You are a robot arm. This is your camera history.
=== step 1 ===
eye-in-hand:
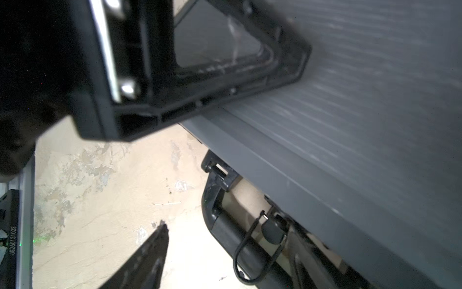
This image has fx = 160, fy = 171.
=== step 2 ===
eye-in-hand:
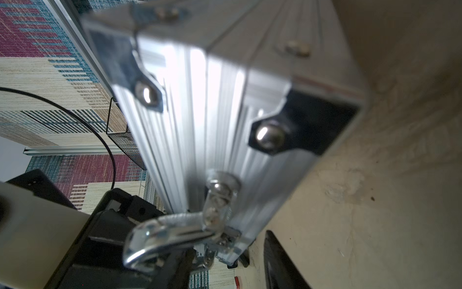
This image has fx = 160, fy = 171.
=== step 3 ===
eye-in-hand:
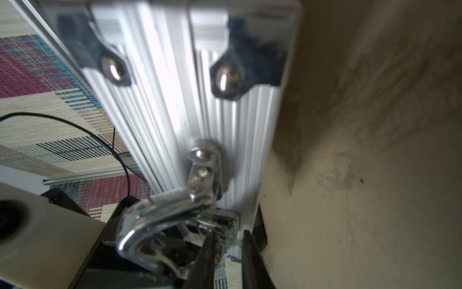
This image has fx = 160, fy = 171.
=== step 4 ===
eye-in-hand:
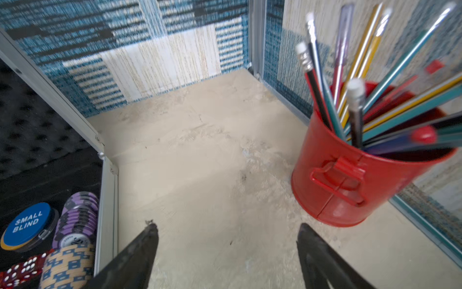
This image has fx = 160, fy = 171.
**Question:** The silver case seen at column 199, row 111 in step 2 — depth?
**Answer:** Estimated at 1.9 inches.

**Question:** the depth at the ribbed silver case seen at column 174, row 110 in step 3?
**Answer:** Looks like 2.5 inches.

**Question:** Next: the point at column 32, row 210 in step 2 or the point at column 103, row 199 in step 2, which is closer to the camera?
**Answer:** The point at column 32, row 210 in step 2, by the look of it.

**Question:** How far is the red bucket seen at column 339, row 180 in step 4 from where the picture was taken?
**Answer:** 5.5 inches from the camera.

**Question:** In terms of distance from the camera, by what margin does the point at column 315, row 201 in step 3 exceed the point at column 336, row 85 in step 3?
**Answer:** I'd say 1.9 inches.

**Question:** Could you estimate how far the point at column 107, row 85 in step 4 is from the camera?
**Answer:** About 14.7 inches from the camera.

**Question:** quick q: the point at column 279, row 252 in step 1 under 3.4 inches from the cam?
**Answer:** no

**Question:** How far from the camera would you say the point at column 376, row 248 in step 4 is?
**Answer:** Close to 7.0 inches.

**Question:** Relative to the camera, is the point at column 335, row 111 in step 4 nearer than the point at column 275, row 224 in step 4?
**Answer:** yes

